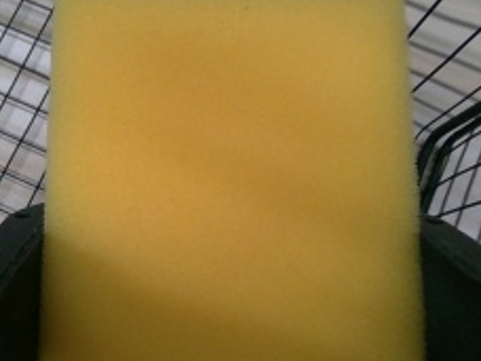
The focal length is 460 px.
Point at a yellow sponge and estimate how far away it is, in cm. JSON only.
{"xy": [224, 229], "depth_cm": 7.9}
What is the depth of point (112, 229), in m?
0.079
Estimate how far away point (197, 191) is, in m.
0.079
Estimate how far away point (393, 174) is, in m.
0.080
